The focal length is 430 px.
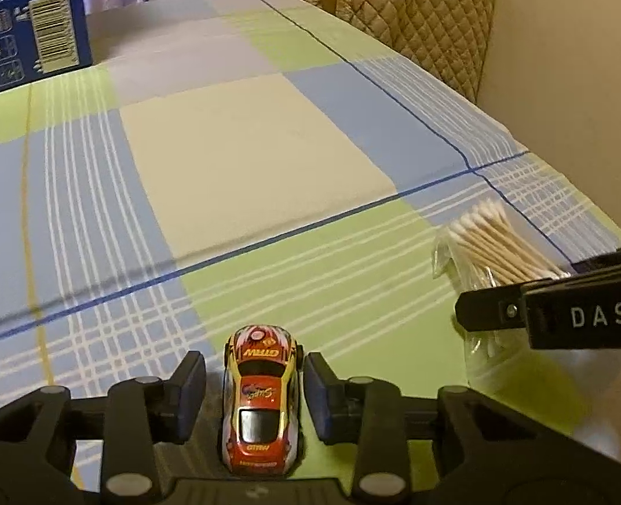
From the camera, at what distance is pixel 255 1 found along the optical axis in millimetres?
514

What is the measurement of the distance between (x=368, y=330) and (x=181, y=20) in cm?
43.1

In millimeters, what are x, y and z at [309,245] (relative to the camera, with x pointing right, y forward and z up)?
(0, 231, 4)

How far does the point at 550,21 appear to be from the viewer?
25.63 inches

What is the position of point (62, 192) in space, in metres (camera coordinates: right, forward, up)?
(-0.152, 0.234, 0.038)

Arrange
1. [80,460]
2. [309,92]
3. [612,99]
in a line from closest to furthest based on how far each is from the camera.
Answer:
1. [80,460]
2. [309,92]
3. [612,99]

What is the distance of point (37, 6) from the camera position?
0.275m

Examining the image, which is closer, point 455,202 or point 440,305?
point 440,305

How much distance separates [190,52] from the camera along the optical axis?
1.243 ft

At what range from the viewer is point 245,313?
0.647ft

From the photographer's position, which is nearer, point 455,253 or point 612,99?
point 455,253

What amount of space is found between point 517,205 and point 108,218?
0.878ft

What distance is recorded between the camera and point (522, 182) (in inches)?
11.94

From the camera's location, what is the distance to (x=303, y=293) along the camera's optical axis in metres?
0.209

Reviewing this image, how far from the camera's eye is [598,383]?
189 mm

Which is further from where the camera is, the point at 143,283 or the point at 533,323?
the point at 143,283

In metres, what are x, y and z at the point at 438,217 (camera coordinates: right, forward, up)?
(0.080, 0.260, 0.021)

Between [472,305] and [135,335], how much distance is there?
15.1 centimetres

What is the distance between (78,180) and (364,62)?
293 mm

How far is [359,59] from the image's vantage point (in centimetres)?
40.5

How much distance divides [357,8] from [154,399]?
0.657m

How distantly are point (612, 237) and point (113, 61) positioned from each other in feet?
1.508

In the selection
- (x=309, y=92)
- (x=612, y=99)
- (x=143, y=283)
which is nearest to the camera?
(x=143, y=283)
